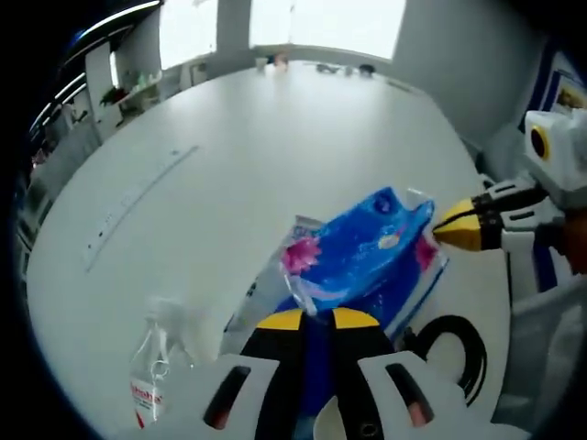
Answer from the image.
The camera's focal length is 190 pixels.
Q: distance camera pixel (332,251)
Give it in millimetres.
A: approx. 146 mm
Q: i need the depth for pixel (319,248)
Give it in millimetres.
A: approx. 147 mm
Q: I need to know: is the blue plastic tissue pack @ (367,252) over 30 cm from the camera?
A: no
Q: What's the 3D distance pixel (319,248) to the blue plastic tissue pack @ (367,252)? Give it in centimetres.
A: approx. 3.6 cm
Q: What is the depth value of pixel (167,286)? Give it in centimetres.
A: approx. 14.7 cm
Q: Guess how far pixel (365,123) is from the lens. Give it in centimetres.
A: approx. 39.2 cm
